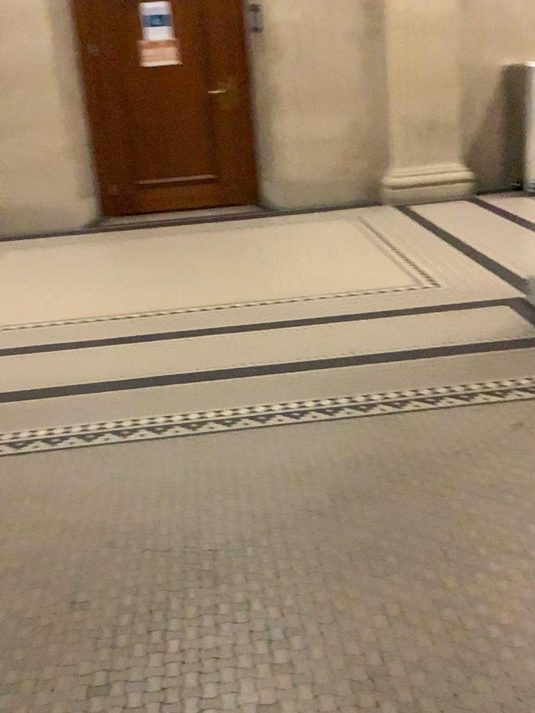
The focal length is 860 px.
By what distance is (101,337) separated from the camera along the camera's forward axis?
4148 millimetres

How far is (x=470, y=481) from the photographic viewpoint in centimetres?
254

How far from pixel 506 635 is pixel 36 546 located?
1.27m

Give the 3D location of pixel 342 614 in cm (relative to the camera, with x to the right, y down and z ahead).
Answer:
(17, 60, 199)

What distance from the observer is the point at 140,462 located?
284cm

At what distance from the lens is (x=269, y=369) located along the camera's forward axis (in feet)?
11.7

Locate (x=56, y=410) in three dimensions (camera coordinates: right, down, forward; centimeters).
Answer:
(-82, 21, 333)

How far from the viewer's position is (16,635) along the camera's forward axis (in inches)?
79.0

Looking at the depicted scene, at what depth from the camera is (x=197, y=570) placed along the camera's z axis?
2.21 m

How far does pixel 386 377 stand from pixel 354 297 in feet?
3.66

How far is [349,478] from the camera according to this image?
262 cm

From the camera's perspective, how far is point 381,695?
1732mm

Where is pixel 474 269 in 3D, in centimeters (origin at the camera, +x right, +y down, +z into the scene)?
(115, -48, 476)

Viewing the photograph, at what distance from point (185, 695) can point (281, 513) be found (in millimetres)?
749

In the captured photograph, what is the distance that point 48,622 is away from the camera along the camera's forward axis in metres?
2.04

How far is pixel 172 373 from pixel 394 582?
173cm
